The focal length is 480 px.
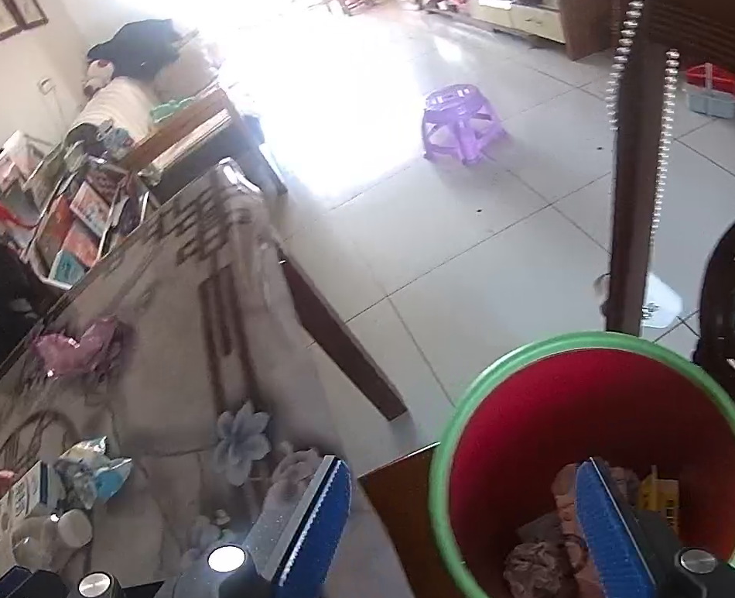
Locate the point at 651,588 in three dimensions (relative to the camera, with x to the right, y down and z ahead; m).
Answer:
(0.045, 0.048, 0.057)

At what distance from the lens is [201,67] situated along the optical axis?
283.0cm

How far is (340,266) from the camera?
1.61 meters

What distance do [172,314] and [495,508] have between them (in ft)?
1.25

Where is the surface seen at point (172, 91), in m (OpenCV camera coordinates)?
(-1.339, -1.372, 2.771)

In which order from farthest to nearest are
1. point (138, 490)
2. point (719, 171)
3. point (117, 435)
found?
point (719, 171) → point (117, 435) → point (138, 490)

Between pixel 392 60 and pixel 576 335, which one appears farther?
pixel 392 60

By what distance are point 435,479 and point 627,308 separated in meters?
0.28

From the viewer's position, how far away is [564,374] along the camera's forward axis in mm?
364

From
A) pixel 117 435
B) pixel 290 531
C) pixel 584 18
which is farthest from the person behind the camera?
pixel 584 18

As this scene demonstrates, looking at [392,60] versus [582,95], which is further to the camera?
[392,60]

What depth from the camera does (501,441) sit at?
378 millimetres

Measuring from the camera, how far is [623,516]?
78 millimetres

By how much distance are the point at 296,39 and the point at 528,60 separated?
2822mm

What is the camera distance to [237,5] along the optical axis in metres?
4.04

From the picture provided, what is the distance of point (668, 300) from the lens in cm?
102.4

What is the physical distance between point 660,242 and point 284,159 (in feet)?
5.97

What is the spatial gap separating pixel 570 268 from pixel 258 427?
3.602 feet

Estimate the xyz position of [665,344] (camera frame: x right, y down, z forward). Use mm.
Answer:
(696, 95, 960)

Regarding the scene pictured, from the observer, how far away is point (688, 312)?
3.213ft

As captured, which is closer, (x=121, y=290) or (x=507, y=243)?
(x=121, y=290)

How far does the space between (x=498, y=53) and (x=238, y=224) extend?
91.68 inches

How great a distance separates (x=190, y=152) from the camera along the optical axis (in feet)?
6.32
